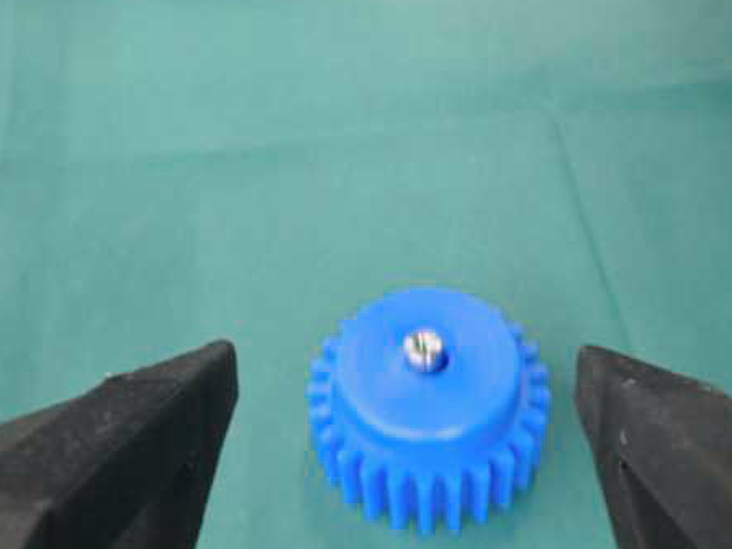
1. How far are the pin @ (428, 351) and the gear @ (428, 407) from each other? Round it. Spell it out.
two centimetres
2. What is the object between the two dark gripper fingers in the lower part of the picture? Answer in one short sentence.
It is a toothed gear.
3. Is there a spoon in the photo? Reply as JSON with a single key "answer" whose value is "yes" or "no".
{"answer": "no"}
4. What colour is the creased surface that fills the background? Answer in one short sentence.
The surface is bluish green.
